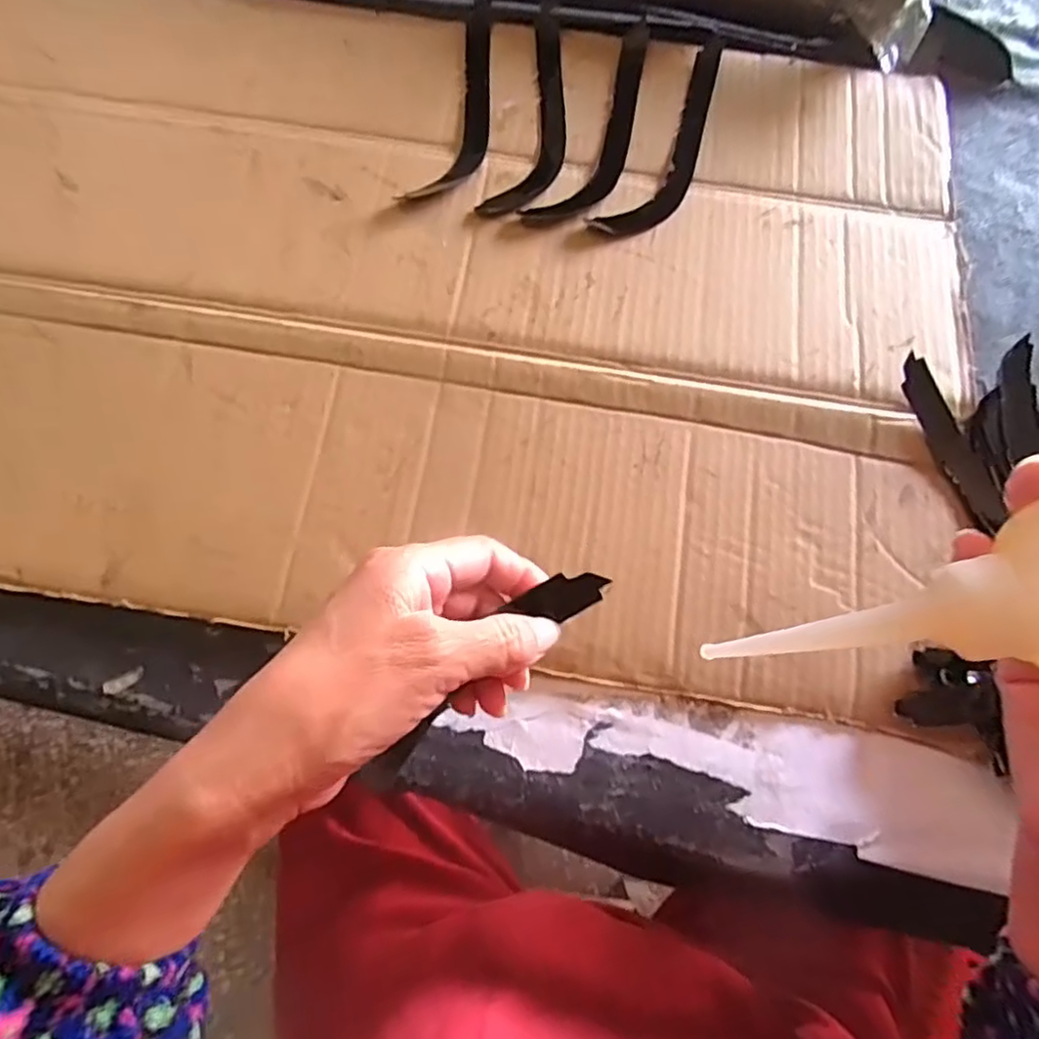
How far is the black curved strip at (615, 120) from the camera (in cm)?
45.3
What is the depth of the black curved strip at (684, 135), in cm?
45.8
